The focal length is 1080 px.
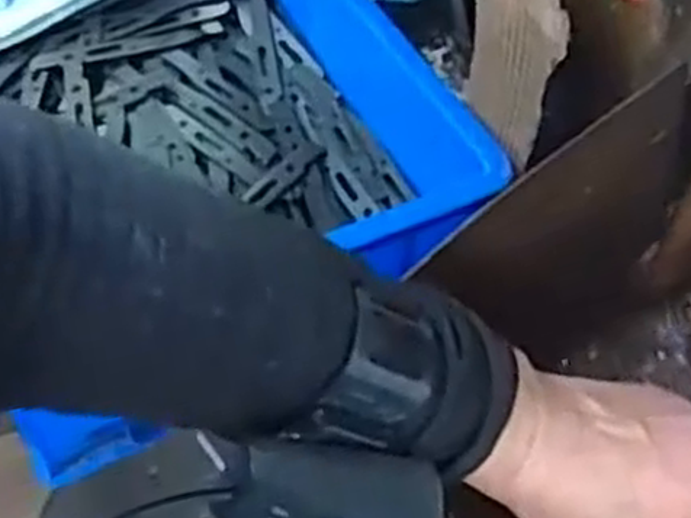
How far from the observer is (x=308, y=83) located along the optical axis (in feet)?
2.399

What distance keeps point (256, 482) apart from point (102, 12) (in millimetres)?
528

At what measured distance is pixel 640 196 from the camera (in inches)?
21.27

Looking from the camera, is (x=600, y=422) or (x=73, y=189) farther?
(x=600, y=422)

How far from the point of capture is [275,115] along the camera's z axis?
731 millimetres

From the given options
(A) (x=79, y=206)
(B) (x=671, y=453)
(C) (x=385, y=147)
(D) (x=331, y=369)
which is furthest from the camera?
(C) (x=385, y=147)

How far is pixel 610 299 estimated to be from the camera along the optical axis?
2.003 feet

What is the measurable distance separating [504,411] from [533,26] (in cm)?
22.3

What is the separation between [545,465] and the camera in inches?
15.58

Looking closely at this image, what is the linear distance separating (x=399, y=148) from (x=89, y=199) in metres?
0.425

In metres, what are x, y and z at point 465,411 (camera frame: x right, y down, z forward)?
(0.042, 0.053, 0.377)

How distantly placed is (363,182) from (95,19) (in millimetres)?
241

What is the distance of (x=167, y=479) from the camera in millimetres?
1329

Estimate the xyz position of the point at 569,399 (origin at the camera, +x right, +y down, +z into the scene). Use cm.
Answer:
(8.7, 5.5, 42.1)

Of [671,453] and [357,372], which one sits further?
[671,453]

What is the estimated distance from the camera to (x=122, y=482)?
1.313 metres

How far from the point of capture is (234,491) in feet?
1.085

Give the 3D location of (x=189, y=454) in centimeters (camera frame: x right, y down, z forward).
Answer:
(-19.1, 24.0, 131.9)

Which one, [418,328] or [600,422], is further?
[600,422]

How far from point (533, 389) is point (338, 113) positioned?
1.160ft

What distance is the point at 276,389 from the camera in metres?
0.340

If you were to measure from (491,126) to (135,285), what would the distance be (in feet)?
1.155

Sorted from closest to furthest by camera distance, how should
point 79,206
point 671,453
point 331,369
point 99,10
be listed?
point 79,206 → point 331,369 → point 671,453 → point 99,10
